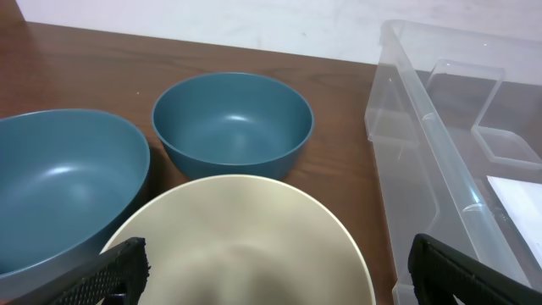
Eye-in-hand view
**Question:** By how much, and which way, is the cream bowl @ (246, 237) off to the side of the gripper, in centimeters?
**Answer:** left by 2.2 cm

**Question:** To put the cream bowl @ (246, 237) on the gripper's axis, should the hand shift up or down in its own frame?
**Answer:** down

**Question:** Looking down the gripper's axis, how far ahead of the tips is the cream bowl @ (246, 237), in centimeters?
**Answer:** 10.7 cm

